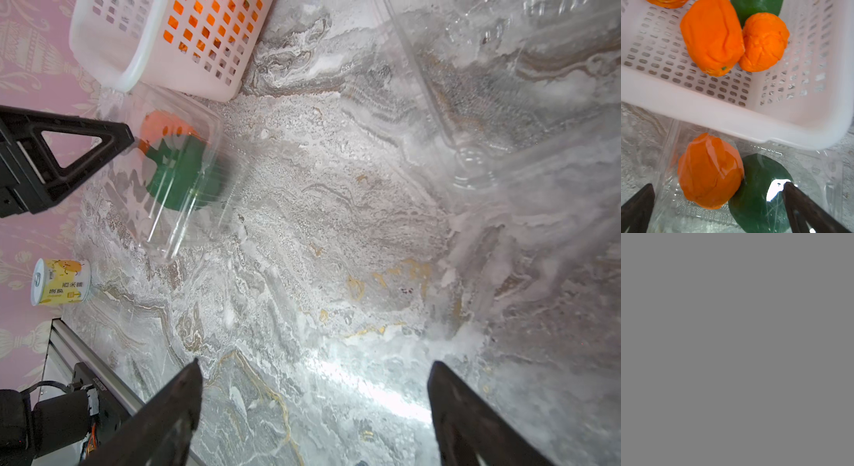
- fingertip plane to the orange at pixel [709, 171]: 1.4 centimetres
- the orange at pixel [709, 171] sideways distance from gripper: left by 0.8 centimetres
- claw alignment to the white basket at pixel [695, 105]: left by 1.3 centimetres; up by 5.9 centimetres
